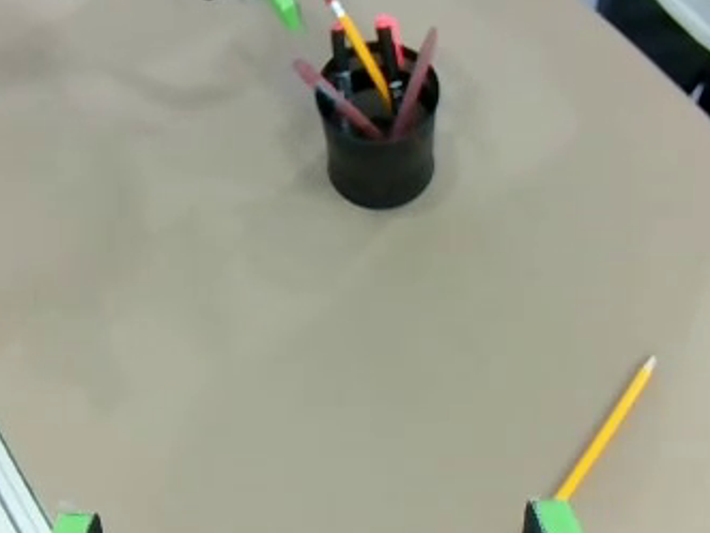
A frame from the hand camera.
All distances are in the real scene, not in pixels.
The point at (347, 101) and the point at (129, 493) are 31.2 centimetres apart.
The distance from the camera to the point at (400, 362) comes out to 54.2 centimetres.
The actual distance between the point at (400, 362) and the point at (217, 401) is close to 13.2 centimetres.
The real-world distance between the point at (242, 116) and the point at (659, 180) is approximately 33.9 centimetres.
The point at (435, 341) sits 54.6 centimetres from the camera.
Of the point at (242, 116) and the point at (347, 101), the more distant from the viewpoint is the point at (242, 116).
